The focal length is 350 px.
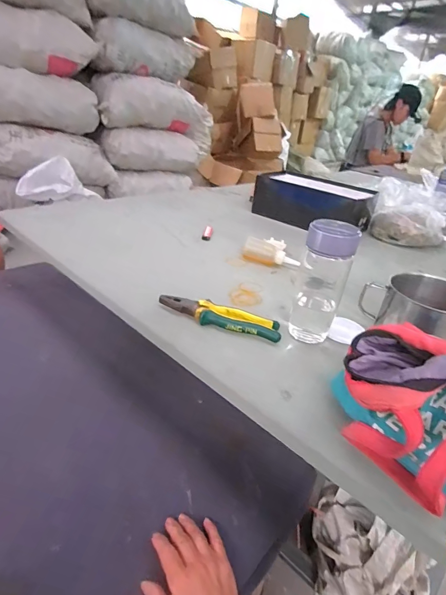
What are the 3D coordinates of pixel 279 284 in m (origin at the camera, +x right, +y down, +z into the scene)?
(0.113, -0.023, 0.700)

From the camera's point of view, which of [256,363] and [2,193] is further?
[2,193]

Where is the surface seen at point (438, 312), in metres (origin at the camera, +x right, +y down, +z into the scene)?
(0.311, 0.022, 0.509)

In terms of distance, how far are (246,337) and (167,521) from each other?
26.8 cm

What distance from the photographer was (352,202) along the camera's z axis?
934mm

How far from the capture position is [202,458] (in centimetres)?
54.0

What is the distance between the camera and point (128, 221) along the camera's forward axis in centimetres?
93.4

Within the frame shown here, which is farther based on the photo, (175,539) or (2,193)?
(2,193)

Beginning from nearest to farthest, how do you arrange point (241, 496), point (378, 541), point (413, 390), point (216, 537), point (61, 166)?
point (413, 390), point (216, 537), point (241, 496), point (378, 541), point (61, 166)

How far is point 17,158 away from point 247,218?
1.86 meters

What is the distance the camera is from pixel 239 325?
0.53 metres

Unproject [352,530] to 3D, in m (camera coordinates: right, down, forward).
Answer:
(0.239, 0.430, 0.624)

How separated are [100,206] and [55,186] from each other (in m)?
1.45

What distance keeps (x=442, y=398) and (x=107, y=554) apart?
0.42 m

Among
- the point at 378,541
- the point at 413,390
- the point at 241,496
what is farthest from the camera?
the point at 378,541

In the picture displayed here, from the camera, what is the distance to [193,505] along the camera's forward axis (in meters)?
0.47

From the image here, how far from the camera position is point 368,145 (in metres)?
2.39

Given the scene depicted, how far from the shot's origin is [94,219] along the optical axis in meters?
0.92

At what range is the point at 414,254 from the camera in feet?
3.00

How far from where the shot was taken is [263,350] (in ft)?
1.64

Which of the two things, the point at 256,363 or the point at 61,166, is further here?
the point at 61,166

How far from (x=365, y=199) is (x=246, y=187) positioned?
1.725 ft

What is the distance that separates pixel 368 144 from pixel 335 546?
7.926 ft
